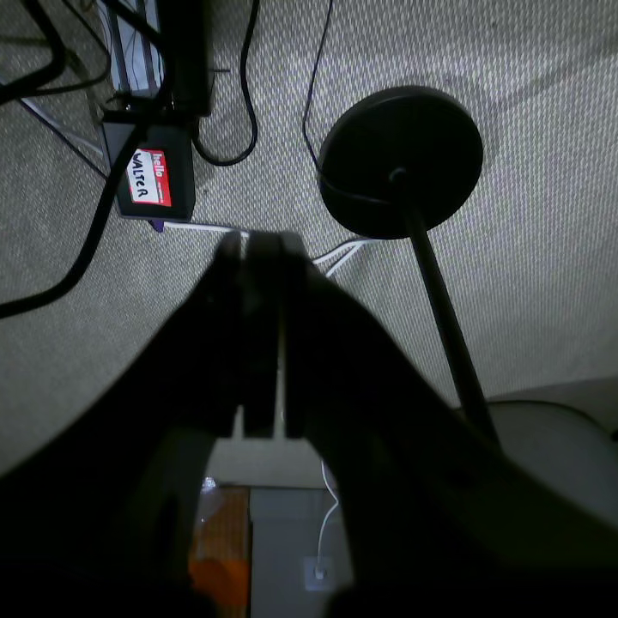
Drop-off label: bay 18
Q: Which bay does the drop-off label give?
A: The drop-off label gives bay 18.
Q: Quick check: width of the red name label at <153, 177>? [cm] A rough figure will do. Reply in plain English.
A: Something like 5 cm.
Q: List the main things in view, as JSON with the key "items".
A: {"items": ["dark gripper", "pole with a round base", "black box with a name sticker", "black cables", "white cables", "carpet", "wall outlet"]}
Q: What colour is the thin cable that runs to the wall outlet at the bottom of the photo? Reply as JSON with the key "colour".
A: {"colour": "white"}
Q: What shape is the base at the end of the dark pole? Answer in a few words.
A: A round, flat disc
